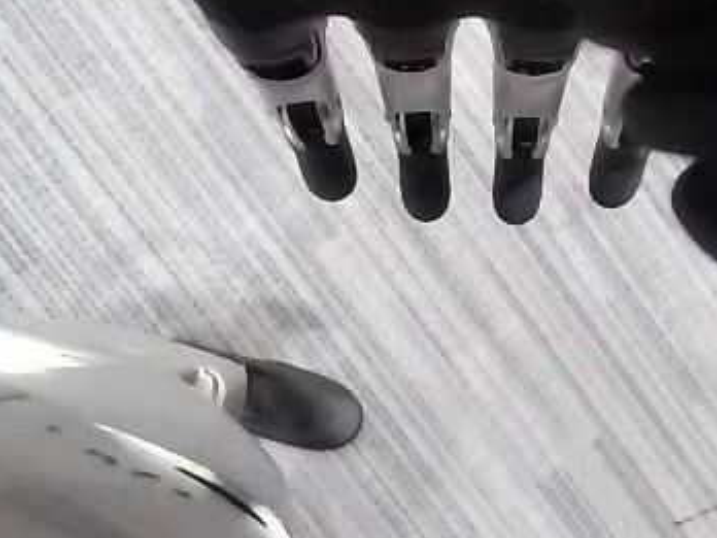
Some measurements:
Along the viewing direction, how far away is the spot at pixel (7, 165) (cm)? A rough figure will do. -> The camera is 62 cm from the spot at pixel (7, 165).
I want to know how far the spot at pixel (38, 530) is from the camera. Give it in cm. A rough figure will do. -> About 11 cm.
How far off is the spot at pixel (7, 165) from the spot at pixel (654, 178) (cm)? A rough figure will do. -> The distance is about 59 cm.
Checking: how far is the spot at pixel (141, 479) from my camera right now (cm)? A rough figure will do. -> Looks like 15 cm.
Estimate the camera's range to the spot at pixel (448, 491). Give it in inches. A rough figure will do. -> Estimated at 22 in.
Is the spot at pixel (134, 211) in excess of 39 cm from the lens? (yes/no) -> yes
